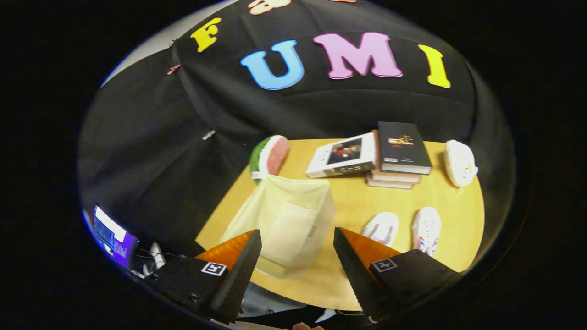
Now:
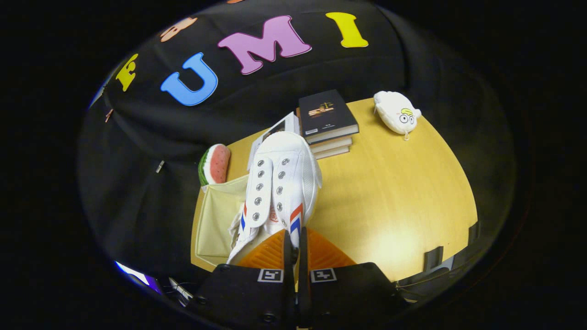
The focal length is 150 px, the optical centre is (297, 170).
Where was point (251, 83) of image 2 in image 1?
[334, 89]
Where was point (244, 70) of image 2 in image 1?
[332, 74]
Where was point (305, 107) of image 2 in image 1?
[385, 133]
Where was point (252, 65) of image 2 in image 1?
[342, 72]
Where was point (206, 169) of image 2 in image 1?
[263, 156]
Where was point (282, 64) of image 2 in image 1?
[369, 80]
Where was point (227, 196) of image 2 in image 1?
[280, 192]
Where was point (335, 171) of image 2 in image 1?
[393, 204]
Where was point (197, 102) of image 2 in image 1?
[275, 88]
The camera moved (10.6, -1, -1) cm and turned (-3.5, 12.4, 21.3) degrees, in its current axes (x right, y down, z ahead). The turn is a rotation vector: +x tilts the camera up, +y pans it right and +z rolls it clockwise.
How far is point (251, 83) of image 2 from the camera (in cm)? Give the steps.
Match in image 1: (334, 89)
Lens distortion: too large to triangulate
Depth: about 58.4 cm
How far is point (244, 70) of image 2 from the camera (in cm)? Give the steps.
Match in image 1: (332, 74)
Lens distortion: too large to triangulate
Depth: about 51.4 cm
